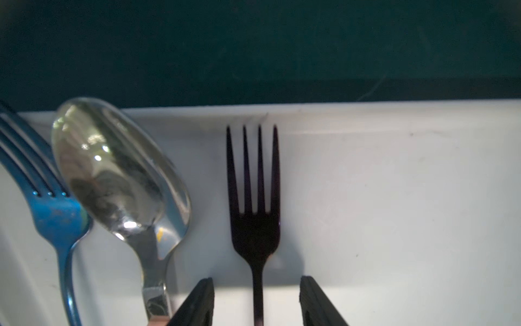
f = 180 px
Operator: If you were aiming the camera, would you swing it right or left to put the white tray at (395, 197) dead centre?
Robot: right
Operator: If the white tray at (395, 197) were pushed to the right in the image, would it end up nearer the photo's centre?
Robot: no
